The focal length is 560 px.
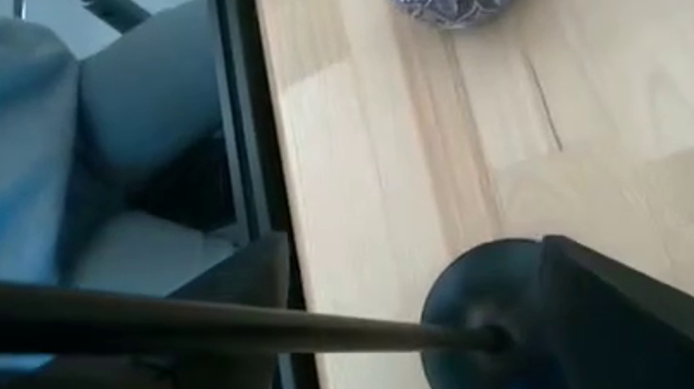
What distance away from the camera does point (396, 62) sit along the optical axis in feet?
0.777

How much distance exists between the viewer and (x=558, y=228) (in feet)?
0.629

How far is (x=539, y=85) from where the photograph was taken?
7.94 inches

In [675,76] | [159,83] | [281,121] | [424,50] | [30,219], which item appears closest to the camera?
[675,76]

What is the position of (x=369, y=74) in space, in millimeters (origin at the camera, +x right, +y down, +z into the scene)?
(10, -53, 244)

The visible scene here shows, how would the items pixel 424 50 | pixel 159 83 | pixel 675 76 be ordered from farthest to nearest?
pixel 159 83, pixel 424 50, pixel 675 76

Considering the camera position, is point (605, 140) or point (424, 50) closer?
point (605, 140)

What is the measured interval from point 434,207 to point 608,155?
0.217 feet

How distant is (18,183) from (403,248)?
0.460 metres

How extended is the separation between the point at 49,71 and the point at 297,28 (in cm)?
46.2

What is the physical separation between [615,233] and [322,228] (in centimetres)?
11.8

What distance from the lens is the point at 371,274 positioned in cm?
23.1

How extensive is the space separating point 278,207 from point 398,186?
2.43 inches

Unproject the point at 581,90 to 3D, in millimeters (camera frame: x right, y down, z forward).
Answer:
(83, -37, 193)

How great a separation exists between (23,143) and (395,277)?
478 mm

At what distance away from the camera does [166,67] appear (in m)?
0.662

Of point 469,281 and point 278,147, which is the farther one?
point 278,147

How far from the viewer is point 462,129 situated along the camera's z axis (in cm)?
21.6

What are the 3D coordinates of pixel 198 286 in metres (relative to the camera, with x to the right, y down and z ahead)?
(-0.021, 0.013, 0.081)

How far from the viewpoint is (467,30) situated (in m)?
0.220

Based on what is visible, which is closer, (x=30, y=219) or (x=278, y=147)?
(x=278, y=147)

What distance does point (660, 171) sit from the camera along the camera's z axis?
176 millimetres

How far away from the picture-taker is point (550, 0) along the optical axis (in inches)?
8.00
